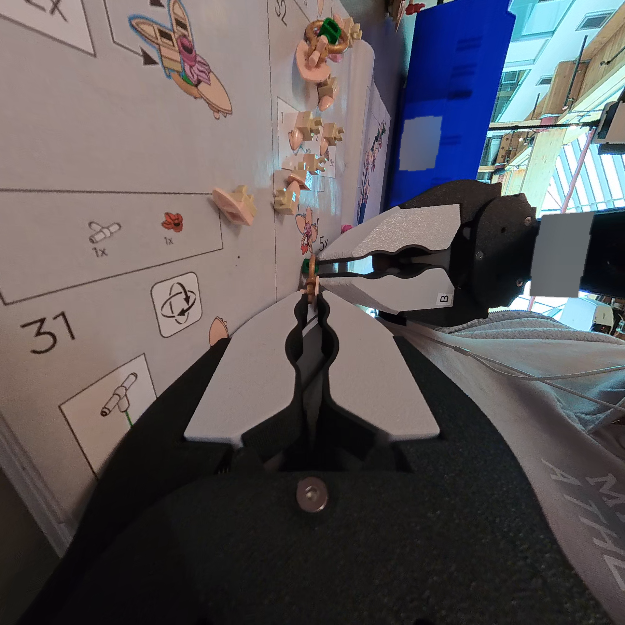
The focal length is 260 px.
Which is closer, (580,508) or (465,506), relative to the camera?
(465,506)

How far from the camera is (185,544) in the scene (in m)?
0.044

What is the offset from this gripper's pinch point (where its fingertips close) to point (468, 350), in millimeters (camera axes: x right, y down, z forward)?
(158, 47, 121)

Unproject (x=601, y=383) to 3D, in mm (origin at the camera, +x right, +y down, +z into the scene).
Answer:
(239, 59, 217)

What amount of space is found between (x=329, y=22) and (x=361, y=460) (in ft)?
0.550

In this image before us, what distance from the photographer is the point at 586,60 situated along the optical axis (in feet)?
15.013

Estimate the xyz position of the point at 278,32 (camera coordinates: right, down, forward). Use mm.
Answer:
(-12, -102, 95)

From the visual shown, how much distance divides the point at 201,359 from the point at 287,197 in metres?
0.074

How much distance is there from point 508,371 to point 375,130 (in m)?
0.262

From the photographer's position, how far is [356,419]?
67 mm

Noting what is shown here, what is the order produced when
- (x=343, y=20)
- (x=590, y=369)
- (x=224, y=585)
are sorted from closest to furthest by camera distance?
(x=224, y=585) < (x=343, y=20) < (x=590, y=369)

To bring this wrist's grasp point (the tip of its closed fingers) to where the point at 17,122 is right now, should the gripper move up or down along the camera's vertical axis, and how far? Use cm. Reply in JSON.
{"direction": "up", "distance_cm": 2.1}

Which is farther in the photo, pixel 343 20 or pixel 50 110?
pixel 343 20

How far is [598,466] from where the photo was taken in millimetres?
165

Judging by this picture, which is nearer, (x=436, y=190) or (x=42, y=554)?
(x=42, y=554)

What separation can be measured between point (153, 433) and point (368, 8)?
0.277 meters

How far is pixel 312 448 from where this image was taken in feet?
0.541

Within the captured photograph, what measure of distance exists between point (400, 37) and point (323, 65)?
277mm

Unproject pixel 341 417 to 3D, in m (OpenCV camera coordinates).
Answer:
(0.008, 0.028, 0.069)

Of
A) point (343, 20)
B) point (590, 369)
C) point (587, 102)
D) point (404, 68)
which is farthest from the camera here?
point (587, 102)

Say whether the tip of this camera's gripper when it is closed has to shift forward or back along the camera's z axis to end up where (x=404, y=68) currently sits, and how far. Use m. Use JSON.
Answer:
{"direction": "forward", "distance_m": 0.199}

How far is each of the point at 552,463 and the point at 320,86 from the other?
264 mm

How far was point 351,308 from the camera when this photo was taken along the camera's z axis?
111mm

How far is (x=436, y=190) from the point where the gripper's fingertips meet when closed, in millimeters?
94

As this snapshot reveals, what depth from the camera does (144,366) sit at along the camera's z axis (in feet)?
0.226

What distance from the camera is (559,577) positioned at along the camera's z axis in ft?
0.139

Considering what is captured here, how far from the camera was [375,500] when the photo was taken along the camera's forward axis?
49 mm
